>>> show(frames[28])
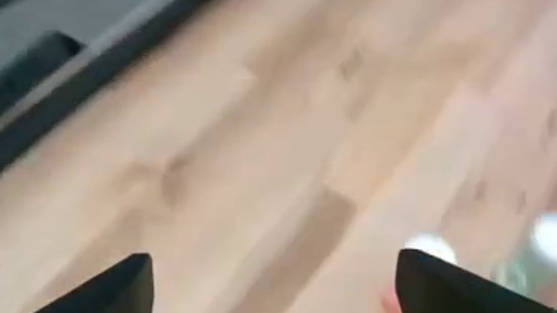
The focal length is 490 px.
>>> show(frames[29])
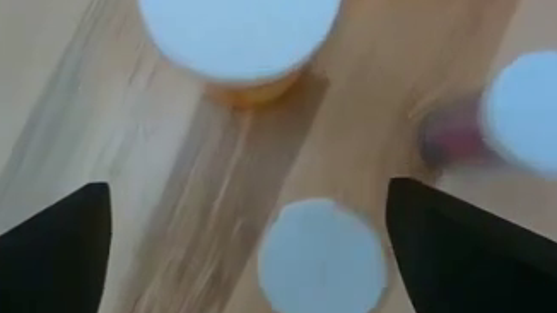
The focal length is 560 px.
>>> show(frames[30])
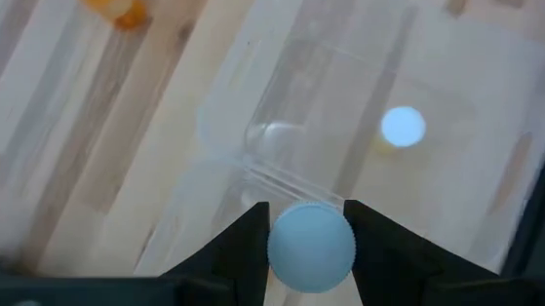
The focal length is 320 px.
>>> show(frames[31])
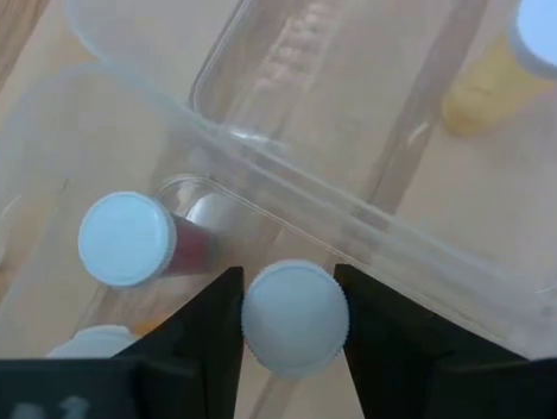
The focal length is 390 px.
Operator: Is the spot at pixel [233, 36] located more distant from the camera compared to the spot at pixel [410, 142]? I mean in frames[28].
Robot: Yes.
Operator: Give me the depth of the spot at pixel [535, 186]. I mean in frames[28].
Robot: 36.2 centimetres.
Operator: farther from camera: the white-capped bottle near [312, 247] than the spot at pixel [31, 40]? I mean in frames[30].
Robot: No.
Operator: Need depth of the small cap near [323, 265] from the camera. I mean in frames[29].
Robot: 12.3 centimetres.
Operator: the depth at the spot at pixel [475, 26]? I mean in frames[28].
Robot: 45.9 centimetres.
